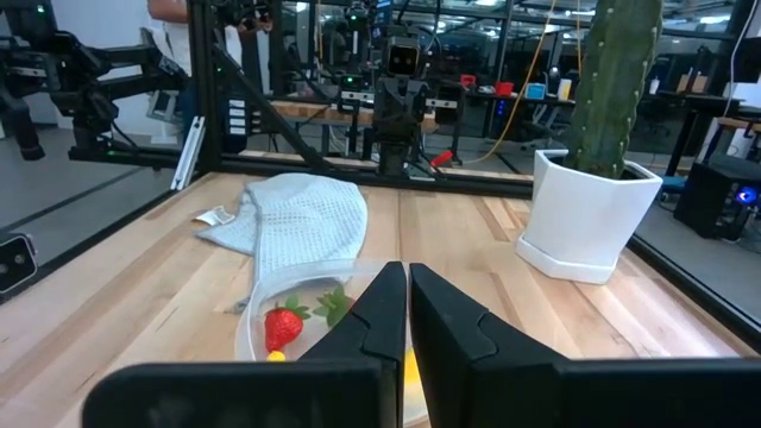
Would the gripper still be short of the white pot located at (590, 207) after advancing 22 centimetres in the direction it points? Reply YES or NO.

YES

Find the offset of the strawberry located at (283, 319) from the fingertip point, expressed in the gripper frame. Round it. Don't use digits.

left: nine centimetres, then down: fourteen centimetres, then forward: seventeen centimetres

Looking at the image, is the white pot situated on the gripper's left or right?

right

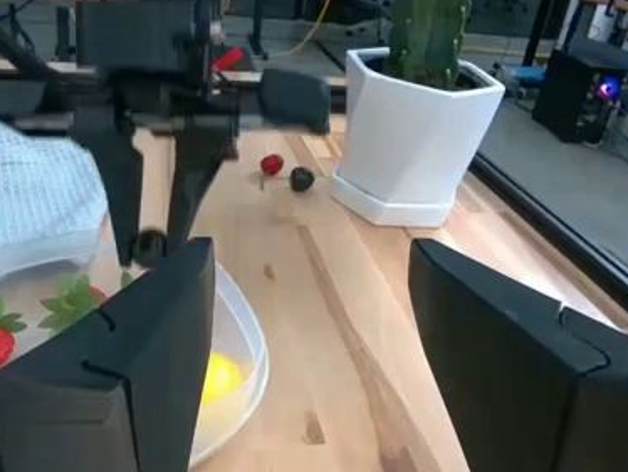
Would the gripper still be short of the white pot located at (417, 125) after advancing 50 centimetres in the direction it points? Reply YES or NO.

NO

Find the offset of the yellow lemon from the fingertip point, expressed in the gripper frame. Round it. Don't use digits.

left: three centimetres, then down: twelve centimetres, then forward: ten centimetres

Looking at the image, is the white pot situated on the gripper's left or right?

right

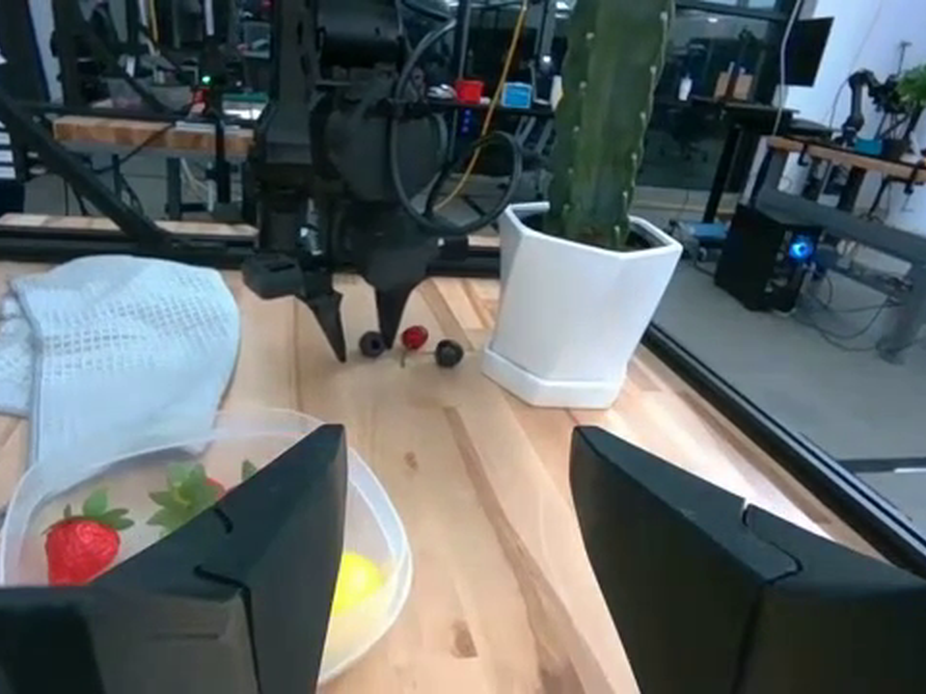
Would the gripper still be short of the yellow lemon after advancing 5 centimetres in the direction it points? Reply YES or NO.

YES

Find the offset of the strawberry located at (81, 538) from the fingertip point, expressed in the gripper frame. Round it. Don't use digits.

left: sixteen centimetres, then down: thirteen centimetres, then forward: fourteen centimetres

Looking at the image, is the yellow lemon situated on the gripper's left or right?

left

